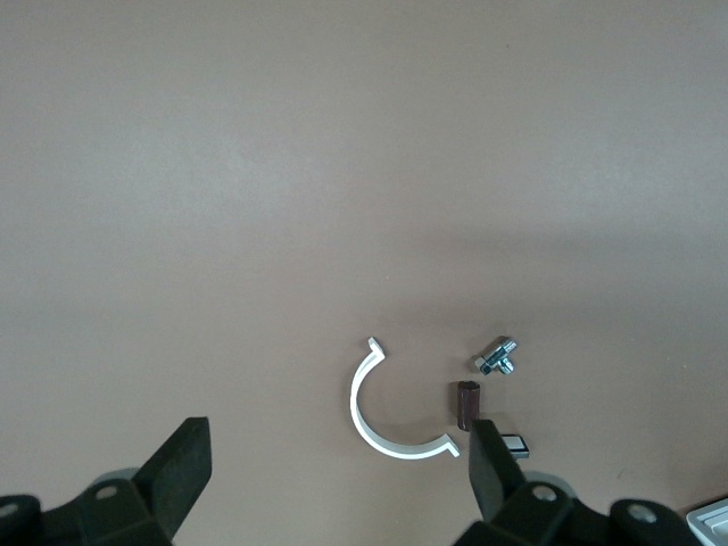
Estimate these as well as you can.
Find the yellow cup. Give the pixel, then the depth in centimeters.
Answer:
I don't see the yellow cup anywhere in the frame.
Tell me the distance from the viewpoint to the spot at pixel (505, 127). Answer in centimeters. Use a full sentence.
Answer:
The range from the camera to the spot at pixel (505, 127) is 55.2 cm.
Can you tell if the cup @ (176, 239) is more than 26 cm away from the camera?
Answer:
I can't find the cup in this picture.
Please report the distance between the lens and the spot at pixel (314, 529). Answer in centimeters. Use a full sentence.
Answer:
The depth of the spot at pixel (314, 529) is 63.7 cm.
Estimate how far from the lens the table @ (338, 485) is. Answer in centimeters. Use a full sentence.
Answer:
Measured from the camera, the table @ (338, 485) is 62.7 cm away.
